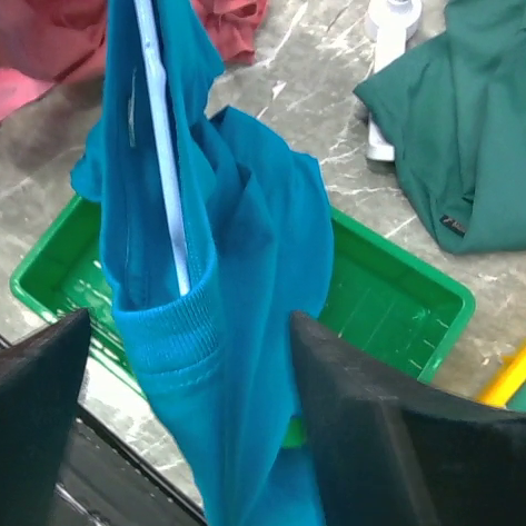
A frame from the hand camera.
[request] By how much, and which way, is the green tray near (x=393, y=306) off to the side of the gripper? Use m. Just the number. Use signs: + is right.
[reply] 0.197
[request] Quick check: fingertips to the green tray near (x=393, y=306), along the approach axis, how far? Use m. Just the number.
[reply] 0.170
